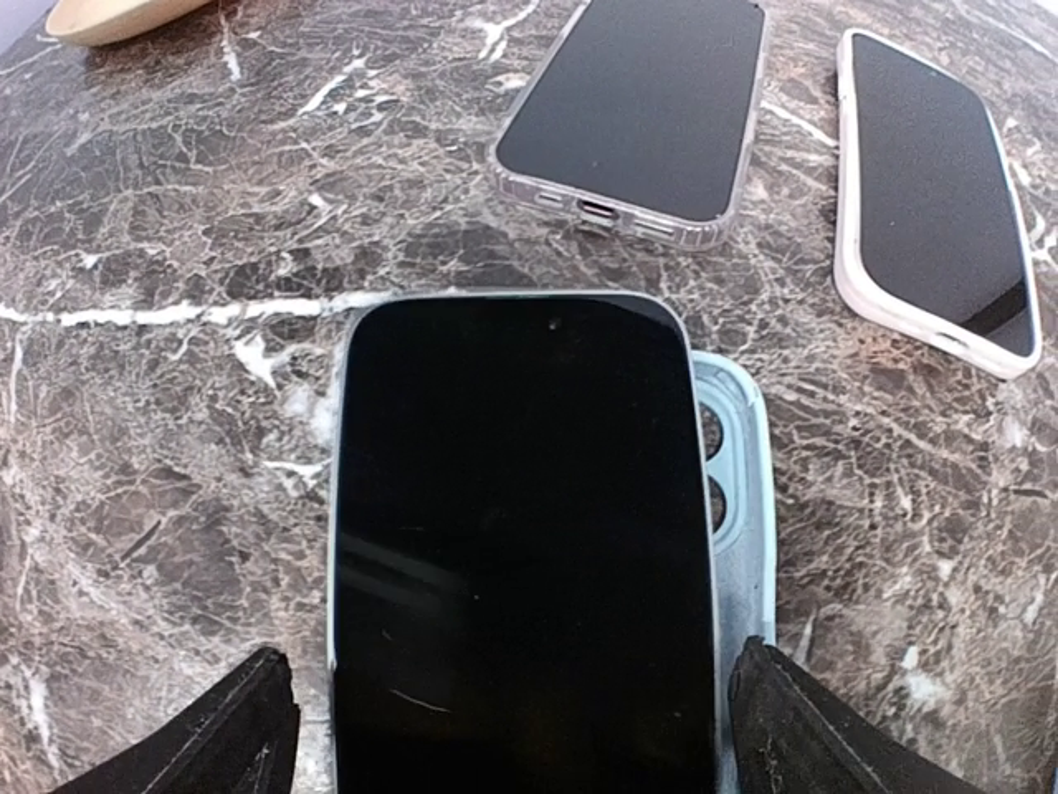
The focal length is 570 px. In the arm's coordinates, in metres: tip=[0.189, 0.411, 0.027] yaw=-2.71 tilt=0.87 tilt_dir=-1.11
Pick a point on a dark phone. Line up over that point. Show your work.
Dark phone: pixel (523, 583)
Spot straight below the gripper: (516, 685)
Gap right in the picture ≈ 0.002 m
Gap up in the picture ≈ 0.020 m
Picture right, in the arm's axes = (cos(yaw), sin(yaw)) = (cos(-2.71), sin(-2.71)) = (-0.908, -0.418)
Picture up, in the arm's axes = (-sin(yaw), cos(yaw)) = (0.418, -0.908)
Move = gap right × picture right + gap up × picture up = 0.002 × (-0.908, -0.418) + 0.020 × (0.418, -0.908) = (0.007, -0.019) m
Target = tip + move = (0.189, 0.411) + (0.007, -0.019) = (0.196, 0.392) m
Distance to move = √(0.007² + (-0.019)²) = 0.02025 m
Lined up to begin with (within 0.02 m)? 0.02025 ≥ 0.02, so no
